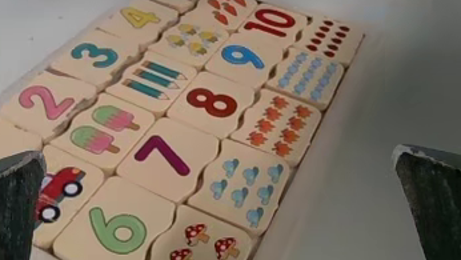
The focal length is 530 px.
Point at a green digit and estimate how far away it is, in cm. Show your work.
Pixel: (105, 230)
Opposite edges: (93, 227), (145, 239)
Span in the image = √((145 - 93)² + (239 - 227)²) = 53 px
Real span ≈ 1.7 cm
Distance from the camera = focal length · real span / span in the image = 530 · 1.7 / 53 = 17.0 cm
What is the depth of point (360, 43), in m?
0.266
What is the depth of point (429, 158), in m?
0.090
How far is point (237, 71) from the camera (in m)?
0.236
